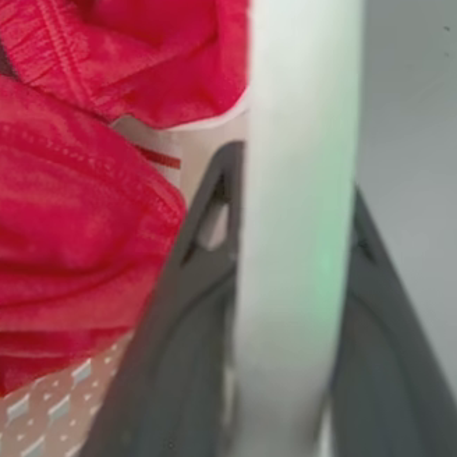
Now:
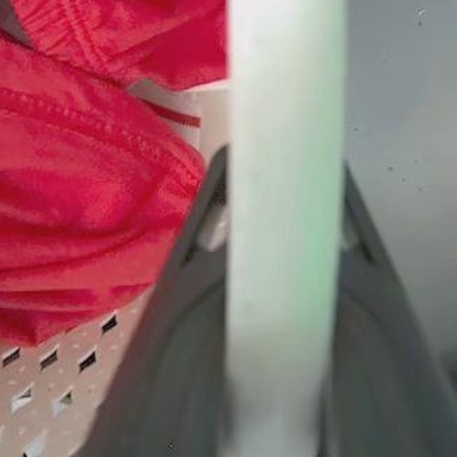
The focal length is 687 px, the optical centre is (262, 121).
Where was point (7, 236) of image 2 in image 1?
moved
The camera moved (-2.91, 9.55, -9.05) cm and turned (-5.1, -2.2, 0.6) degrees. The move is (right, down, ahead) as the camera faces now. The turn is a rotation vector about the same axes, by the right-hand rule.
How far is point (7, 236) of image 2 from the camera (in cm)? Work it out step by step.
Match in image 1: it moved, so can't triangulate
Estimated depth ≈ 20.8 cm
